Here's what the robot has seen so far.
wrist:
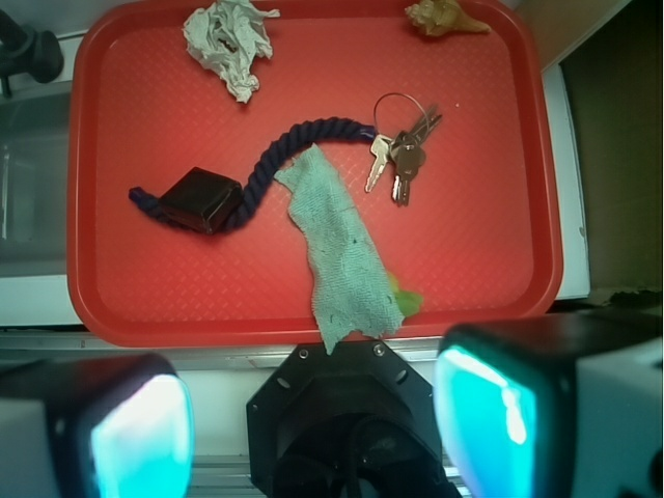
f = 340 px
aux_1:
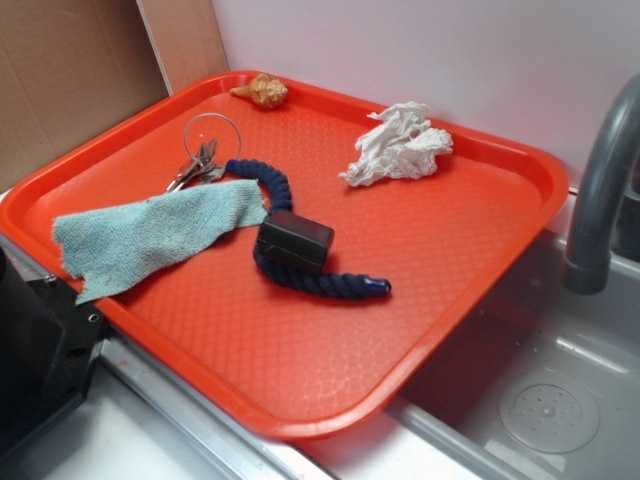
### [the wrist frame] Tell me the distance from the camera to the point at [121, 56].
about 29.3 cm

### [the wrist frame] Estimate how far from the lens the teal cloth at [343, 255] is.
about 24.8 cm

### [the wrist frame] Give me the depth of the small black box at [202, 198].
about 24.8 cm

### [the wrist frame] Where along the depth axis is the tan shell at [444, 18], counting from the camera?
about 27.9 cm

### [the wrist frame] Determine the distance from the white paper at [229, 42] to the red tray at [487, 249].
about 28.5 cm

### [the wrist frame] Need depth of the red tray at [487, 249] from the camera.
about 29.1 cm

